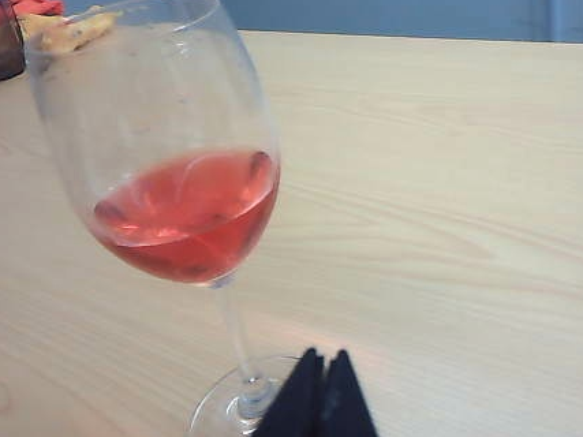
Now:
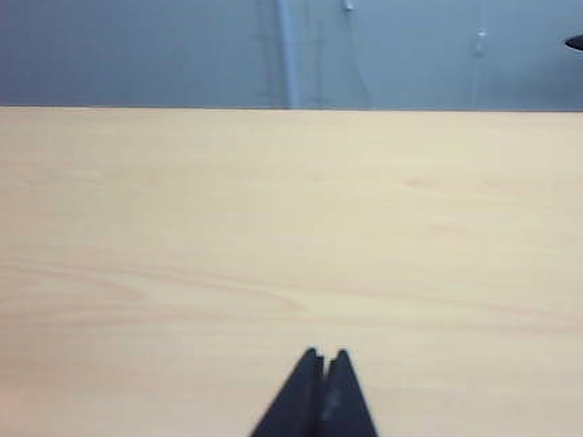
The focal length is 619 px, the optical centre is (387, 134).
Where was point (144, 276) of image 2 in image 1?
[481, 231]
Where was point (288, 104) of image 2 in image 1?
[552, 35]
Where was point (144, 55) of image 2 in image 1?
out of view
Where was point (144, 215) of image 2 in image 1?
[465, 158]
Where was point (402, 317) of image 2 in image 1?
out of view
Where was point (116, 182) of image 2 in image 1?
[429, 118]
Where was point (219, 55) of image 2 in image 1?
out of view
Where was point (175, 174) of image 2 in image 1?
[488, 114]
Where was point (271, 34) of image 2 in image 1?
out of view
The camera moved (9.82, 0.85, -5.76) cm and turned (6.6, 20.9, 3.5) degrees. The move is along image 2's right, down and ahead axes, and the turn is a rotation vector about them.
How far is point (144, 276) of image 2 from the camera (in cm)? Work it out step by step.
In image 1: (481, 231)
Lens distortion: small
Corrected for the turn = (481, 231) rotated by (-6.6, -20.9, -3.5) degrees = (260, 309)
Parallax in x = 260 - 144 = 116 px
Pixels from centre = 260 - 387 = -127 px
Depth = (focal length * move right - pixels from centre * move ahead) / parallax = (619 * 9.82 - (-127) * (-5.76)) / 116 = (6078.58 - 731.52) / 116 = 5347.06 / 116 = 46.1 cm
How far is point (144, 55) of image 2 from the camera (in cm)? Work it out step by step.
In image 1: out of view, so can't triangulate
Depth ~ 206.4 cm
